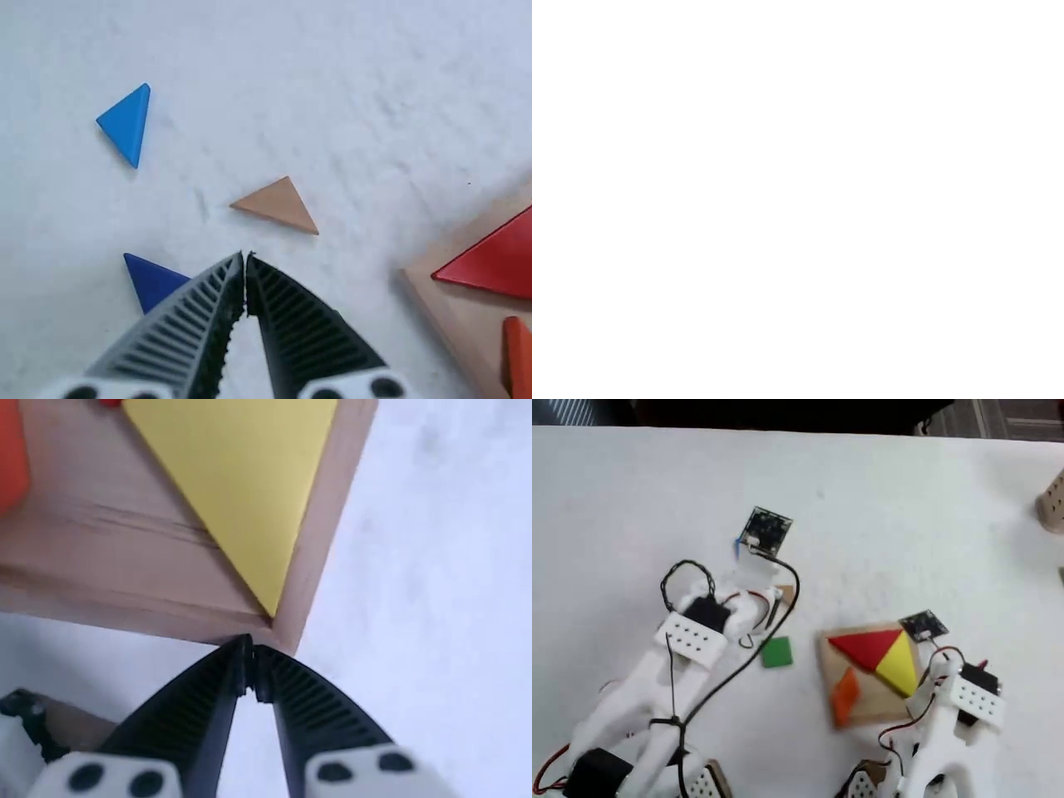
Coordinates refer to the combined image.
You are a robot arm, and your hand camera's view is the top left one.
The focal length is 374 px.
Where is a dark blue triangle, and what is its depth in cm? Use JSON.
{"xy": [154, 279], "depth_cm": 18.3}
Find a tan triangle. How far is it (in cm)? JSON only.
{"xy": [279, 206], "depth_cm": 19.0}
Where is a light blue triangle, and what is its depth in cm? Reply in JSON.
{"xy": [127, 122], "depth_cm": 19.7}
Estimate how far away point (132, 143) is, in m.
0.195
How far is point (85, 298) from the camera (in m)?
0.188
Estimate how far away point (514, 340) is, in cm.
18.2
